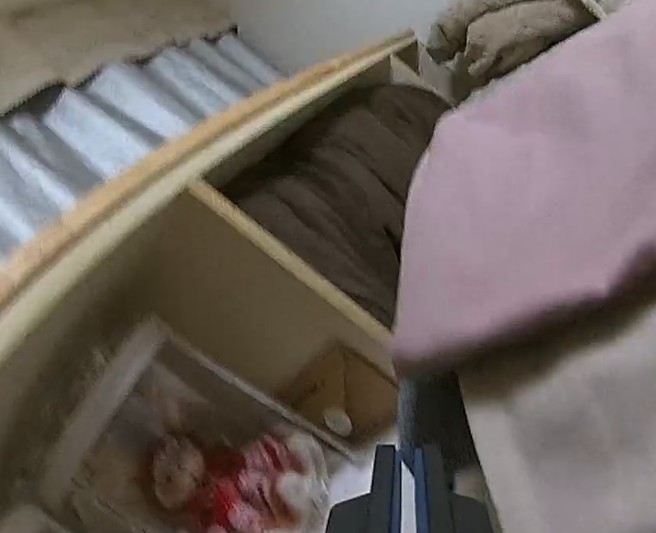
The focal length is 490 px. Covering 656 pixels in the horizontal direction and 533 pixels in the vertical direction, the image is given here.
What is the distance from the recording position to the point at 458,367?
0.147 meters

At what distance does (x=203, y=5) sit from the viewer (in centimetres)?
122.1

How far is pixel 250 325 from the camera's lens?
0.369 m

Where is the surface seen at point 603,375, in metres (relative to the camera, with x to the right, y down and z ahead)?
(0.068, 0.026, 0.105)

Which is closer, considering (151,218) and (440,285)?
(440,285)

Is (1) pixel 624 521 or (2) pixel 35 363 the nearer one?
(1) pixel 624 521

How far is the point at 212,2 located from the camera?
4.144 ft

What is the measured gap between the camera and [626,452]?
93mm

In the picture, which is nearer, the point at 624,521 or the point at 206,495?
the point at 624,521

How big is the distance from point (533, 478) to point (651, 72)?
0.161 m

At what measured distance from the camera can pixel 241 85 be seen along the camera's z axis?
3.591 feet

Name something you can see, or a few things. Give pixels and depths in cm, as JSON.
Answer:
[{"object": "low wooden shelf", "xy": [127, 194], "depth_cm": 29.4}, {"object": "brown blanket", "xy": [345, 191], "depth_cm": 49.9}]

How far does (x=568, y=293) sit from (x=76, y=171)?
0.746 metres

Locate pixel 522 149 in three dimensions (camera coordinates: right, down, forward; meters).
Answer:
(0.080, -0.052, 0.190)

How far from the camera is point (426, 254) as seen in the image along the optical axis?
0.589 ft

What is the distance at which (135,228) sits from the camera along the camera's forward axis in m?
0.292

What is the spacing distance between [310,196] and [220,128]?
11.5cm

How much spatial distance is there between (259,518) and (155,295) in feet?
0.607
